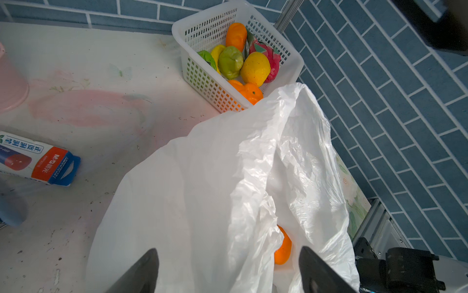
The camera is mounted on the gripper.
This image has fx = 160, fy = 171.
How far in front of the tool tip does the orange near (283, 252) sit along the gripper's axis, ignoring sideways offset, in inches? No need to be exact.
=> 5 inches.
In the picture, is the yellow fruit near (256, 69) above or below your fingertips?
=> Above.
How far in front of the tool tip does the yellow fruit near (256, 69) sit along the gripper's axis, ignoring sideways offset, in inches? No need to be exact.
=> 15 inches.
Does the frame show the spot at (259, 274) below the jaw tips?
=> Yes.
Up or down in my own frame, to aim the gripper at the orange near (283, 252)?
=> Down.
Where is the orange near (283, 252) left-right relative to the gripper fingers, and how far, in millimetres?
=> Right 95 millimetres.
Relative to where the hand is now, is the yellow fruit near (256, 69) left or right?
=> Right.
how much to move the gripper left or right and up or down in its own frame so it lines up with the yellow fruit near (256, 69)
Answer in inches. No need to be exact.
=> Right 3 inches; up 3 inches.
